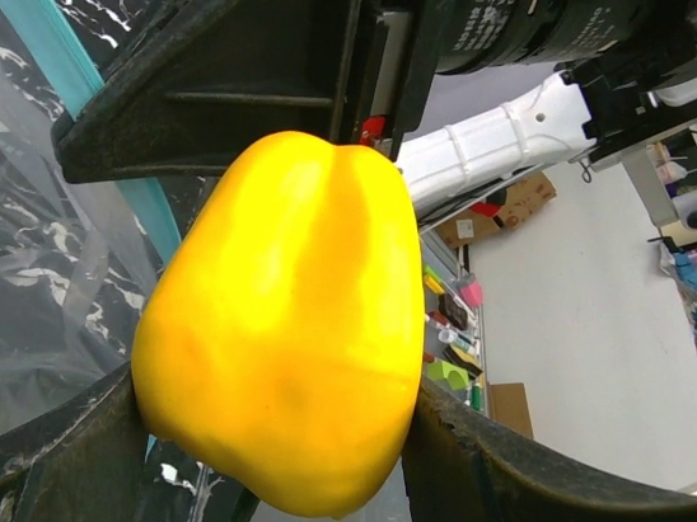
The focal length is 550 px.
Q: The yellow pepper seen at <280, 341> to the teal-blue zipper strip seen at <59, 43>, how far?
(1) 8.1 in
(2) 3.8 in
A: 2
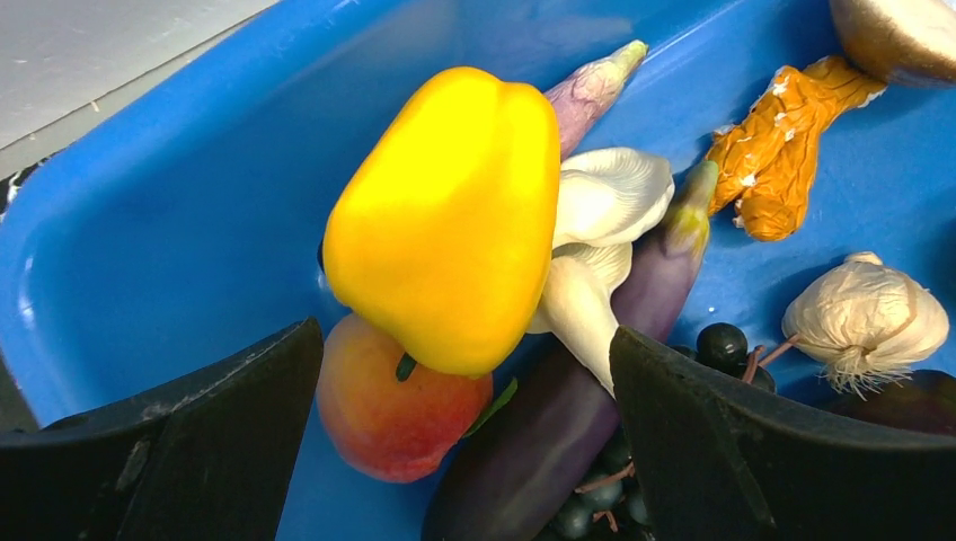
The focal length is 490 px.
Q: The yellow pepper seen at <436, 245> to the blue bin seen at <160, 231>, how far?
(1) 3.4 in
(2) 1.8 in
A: 1
